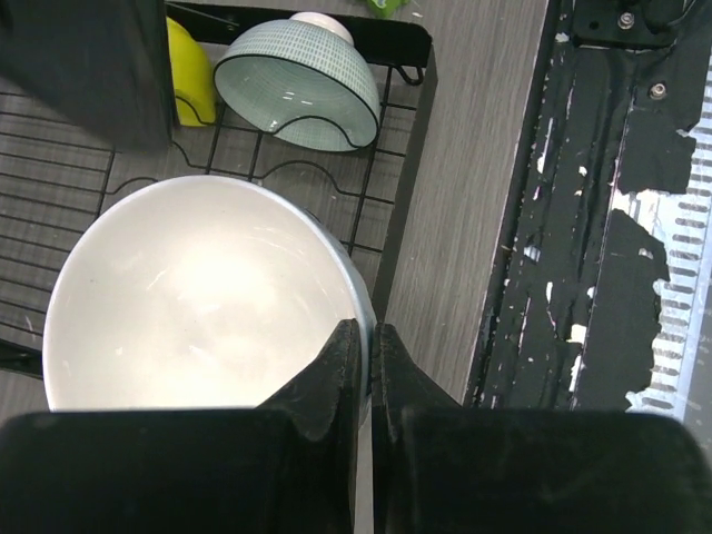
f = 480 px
Distance of the point at (76, 61) from the lens?
1: 84mm
2: 59mm
=> 1
What's the depth of the point at (66, 206) in this frame?
1: 1270mm
2: 423mm
3: 733mm
4: 2201mm
=> 2
How far from the camera would you say the point at (658, 466) is, in mm?
=> 31mm.
What's the range from the camera to the point at (536, 396)?
1: 323mm
2: 211mm
3: 492mm
=> 1
Please report the distance between the lens and the point at (512, 257).
1: 516mm
2: 338mm
=> 2
Would the point at (366, 43) be more than 700mm from the camera in this shot?
1: Yes
2: No
=> 2
